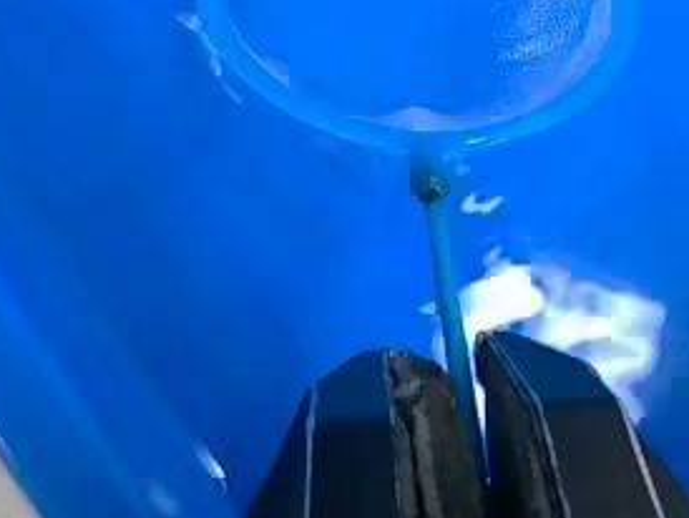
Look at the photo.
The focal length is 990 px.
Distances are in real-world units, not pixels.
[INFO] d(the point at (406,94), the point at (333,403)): 10 cm.
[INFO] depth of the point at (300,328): 16 cm.
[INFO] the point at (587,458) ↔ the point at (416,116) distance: 11 cm.
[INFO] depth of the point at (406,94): 17 cm.
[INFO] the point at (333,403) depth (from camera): 8 cm.
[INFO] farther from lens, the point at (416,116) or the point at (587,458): The point at (416,116).
